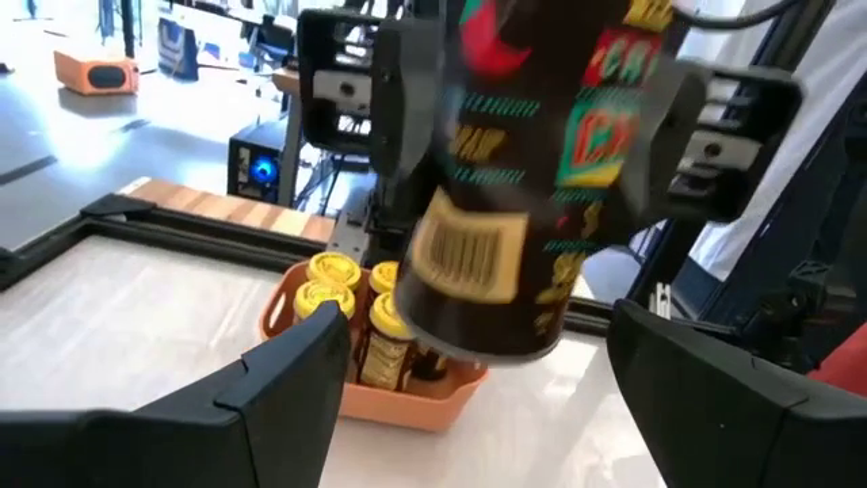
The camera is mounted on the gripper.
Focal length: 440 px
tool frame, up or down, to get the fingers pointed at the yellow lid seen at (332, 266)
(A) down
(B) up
(A) down
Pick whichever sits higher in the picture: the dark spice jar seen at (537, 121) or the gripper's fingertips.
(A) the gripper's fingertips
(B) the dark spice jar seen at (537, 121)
(B) the dark spice jar seen at (537, 121)
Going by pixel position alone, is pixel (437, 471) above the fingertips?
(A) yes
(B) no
(B) no
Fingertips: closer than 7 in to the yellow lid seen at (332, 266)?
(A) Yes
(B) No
(B) No
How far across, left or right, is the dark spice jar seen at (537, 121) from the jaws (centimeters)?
Right by 1.0 cm.
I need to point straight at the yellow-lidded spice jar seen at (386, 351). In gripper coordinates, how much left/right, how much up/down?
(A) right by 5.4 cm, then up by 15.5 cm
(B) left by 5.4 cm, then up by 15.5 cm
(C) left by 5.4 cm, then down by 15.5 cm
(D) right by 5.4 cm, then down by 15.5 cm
(C) left by 5.4 cm, then down by 15.5 cm
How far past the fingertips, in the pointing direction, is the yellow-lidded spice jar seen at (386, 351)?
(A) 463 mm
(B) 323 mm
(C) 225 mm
(C) 225 mm
